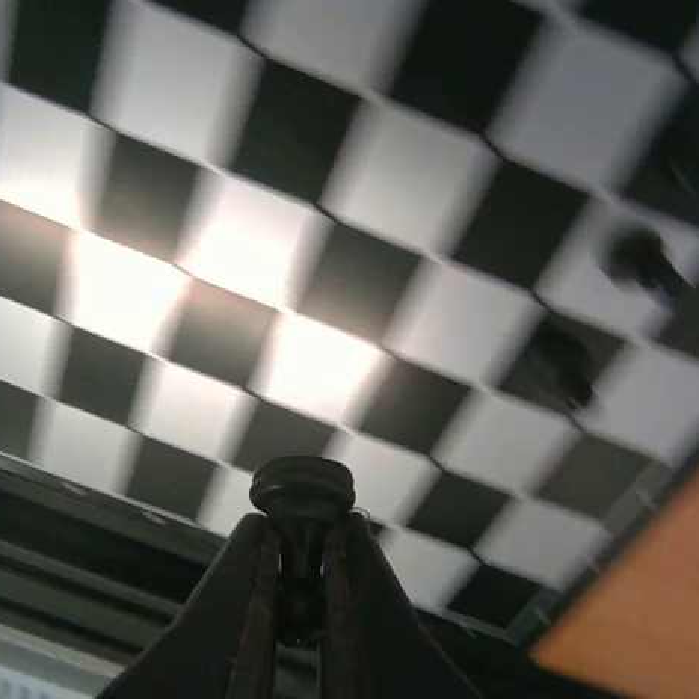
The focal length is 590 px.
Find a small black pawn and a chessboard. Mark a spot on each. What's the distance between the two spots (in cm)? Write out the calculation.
Small black pawn: pixel (637, 260), depth ≈ 15.4 cm
Chessboard: pixel (192, 230), depth ≈ 16.8 cm
Offset in the image plane ≈ 12.0 cm
Depth offset = 16.8 − 15.4 = 1.4 cm
Distance = √(offset in the image plane² + depth offset²) = √(12.0² + 1.4²) = 12.1 cm
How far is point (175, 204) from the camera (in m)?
0.165
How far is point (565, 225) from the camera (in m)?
0.154
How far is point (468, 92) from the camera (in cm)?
14.3
